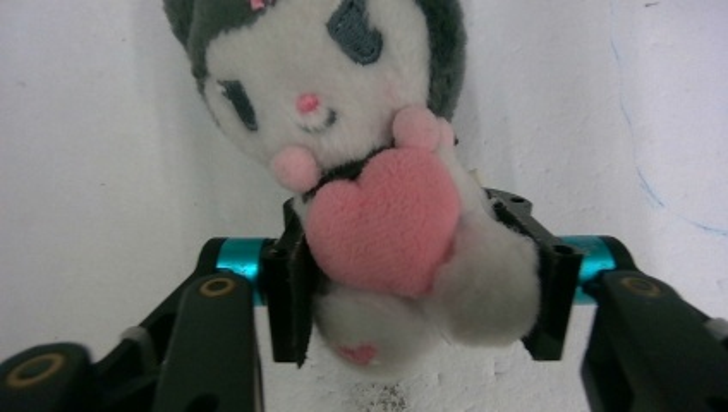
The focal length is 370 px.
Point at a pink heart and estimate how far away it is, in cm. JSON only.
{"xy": [383, 218], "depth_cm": 6.6}
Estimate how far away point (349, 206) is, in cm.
6.8
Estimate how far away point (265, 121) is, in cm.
7.4
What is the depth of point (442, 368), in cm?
11.7
